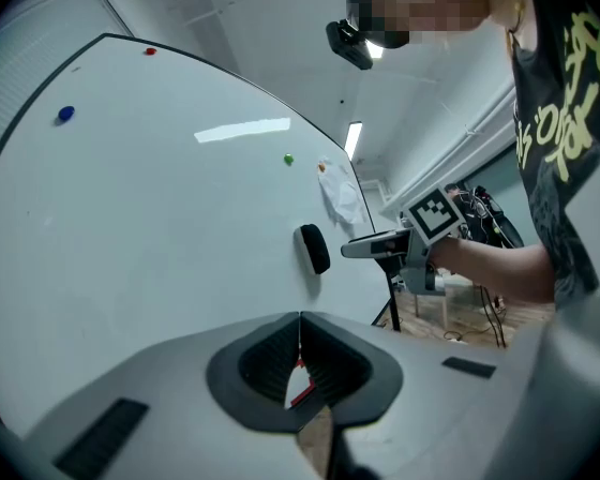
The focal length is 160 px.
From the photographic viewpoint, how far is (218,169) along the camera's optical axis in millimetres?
262

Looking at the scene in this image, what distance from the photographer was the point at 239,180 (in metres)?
0.292

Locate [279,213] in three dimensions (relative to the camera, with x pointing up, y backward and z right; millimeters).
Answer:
(57, -346, -45)

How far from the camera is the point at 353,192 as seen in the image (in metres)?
0.623

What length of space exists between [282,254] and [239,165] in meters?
0.203

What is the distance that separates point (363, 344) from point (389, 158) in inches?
162.75

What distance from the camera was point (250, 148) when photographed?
33.4 cm

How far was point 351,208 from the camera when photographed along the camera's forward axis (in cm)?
58.3

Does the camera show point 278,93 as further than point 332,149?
Yes

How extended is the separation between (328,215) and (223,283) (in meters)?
0.369

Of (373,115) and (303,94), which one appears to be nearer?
(303,94)

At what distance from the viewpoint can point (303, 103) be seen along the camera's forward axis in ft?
6.333

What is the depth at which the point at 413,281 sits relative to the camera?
227 mm

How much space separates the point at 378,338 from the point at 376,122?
10.905ft

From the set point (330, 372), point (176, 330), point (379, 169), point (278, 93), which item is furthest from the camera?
point (379, 169)

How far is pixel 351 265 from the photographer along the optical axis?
521mm

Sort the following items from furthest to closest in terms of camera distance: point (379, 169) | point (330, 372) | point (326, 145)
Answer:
1. point (379, 169)
2. point (326, 145)
3. point (330, 372)

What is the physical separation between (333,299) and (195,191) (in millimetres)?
385

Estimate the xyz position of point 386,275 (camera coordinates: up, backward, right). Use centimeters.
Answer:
(-18.5, -76.7, 44.0)

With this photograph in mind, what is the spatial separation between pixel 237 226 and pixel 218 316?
14.6 cm

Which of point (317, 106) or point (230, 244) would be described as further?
point (317, 106)

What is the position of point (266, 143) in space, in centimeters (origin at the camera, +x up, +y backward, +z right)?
(25.6, -38.2, -8.8)

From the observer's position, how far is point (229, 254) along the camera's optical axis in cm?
24.3
